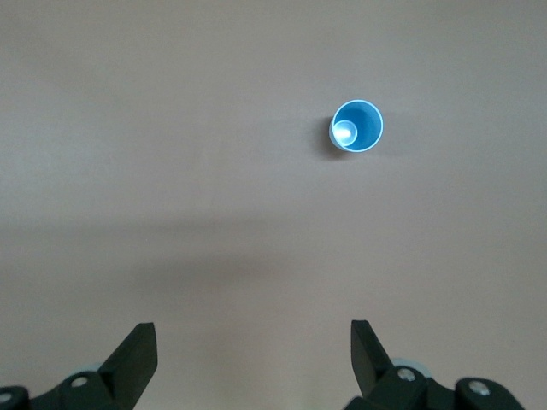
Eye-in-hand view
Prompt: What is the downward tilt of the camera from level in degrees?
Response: 83°

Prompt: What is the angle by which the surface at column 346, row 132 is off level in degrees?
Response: 2°

